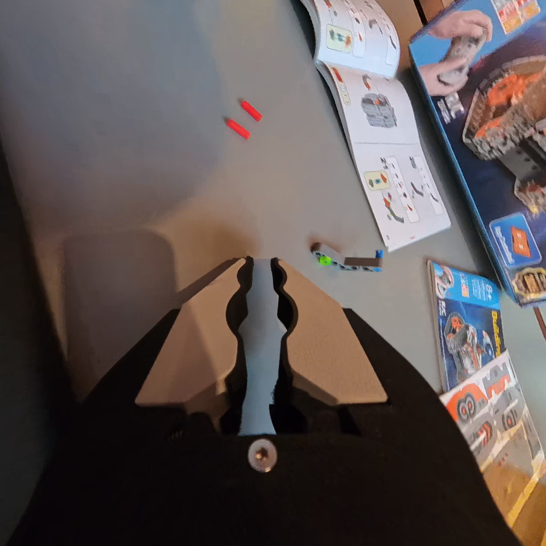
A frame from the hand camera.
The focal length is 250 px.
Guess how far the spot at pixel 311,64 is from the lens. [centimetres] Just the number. 23.6
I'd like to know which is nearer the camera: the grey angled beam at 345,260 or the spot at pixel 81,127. spot at pixel 81,127
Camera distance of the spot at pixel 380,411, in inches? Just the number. 2.4
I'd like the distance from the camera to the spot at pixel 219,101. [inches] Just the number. 6.9
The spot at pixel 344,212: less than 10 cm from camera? no
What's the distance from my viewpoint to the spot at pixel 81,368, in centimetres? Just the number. 10.4
